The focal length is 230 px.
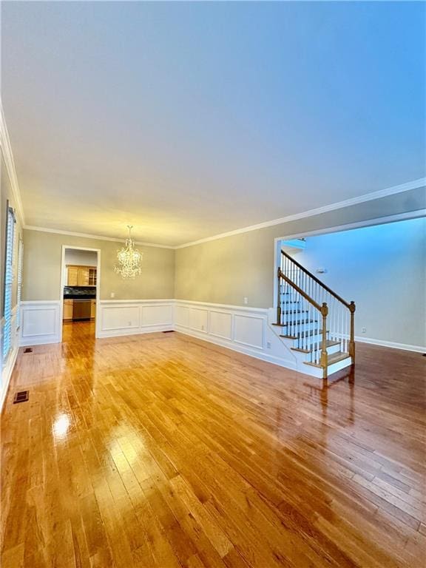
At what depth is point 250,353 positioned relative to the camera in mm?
4879

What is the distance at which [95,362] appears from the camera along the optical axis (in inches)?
167

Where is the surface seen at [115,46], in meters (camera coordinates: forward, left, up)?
(1.25, 0.52, 1.28)

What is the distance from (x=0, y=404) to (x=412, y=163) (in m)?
4.98

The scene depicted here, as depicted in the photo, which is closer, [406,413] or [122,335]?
[406,413]

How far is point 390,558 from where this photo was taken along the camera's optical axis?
1213 millimetres

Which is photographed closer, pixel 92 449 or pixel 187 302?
pixel 92 449

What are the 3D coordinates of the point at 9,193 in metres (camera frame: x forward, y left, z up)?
(2.93, 2.56, 1.14)

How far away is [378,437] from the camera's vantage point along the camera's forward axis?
2.23m

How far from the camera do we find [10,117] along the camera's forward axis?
1802 millimetres

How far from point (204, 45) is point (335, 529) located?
281 centimetres

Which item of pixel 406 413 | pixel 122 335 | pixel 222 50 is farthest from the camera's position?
pixel 122 335

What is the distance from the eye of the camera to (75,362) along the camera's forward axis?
4180 millimetres

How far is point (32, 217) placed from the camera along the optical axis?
459cm

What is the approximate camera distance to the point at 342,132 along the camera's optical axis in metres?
1.92

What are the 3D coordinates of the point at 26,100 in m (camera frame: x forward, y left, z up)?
(1.63, 1.30, 1.29)

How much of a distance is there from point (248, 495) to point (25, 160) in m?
3.61

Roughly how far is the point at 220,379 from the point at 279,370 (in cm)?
113

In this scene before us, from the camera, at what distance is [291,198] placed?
337 cm

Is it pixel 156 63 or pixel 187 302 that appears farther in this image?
pixel 187 302

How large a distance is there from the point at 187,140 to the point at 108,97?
0.67m

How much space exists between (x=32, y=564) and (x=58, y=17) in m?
2.66

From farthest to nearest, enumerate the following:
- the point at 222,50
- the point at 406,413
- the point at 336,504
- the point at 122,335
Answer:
1. the point at 122,335
2. the point at 406,413
3. the point at 336,504
4. the point at 222,50
